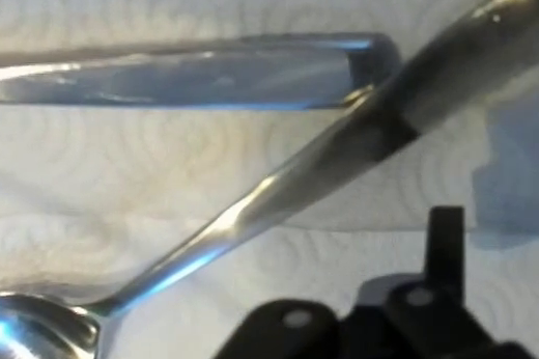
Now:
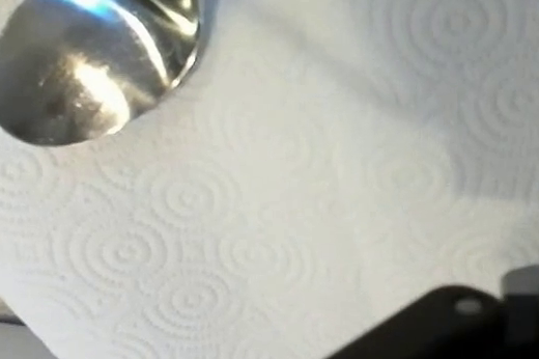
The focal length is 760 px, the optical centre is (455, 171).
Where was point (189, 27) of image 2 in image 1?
[86, 357]
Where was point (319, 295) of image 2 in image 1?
out of view
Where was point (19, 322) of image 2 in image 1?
out of view
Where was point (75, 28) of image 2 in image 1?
out of view
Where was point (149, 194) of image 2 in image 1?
out of view
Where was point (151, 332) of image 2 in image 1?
out of view
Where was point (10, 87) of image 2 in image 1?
out of view
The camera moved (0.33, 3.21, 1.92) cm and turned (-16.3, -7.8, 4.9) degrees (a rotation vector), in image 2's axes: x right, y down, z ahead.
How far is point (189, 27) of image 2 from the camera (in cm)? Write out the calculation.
In image 1: (86, 357)
Lens distortion: small
Corrected for the turn = (86, 357) rotated by (16.3, 7.8, -4.9) degrees = (223, 157)
Parallax in y = 157 - 27 = 130 px
Pixels from centre = 157 - 171 = -14 px
Depth = (focal length × move down - pixels from centre × move ahead) / parallax = (760 × 3.21 - (-14) × 1.92) / 130 = (2439.6 - (-26.88)) / 130 = 2466.48 / 130 = 19.0 cm
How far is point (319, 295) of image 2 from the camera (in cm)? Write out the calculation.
In image 1: out of view, so can't triangulate
Depth ≈ 25.5 cm
